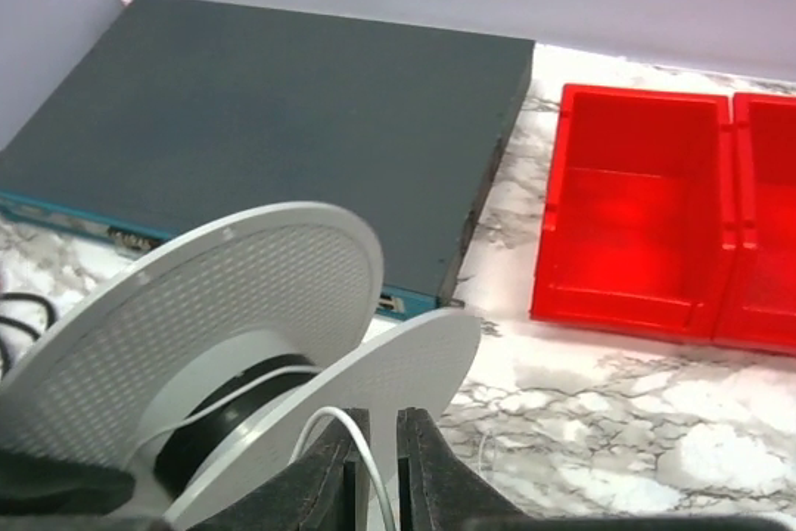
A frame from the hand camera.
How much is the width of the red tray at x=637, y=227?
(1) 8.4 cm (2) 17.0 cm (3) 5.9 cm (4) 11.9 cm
4
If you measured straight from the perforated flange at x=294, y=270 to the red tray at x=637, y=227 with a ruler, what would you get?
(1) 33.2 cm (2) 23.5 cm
1
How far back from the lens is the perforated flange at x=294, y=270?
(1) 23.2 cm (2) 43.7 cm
1
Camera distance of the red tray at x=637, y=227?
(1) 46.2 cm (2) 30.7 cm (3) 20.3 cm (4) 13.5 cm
1
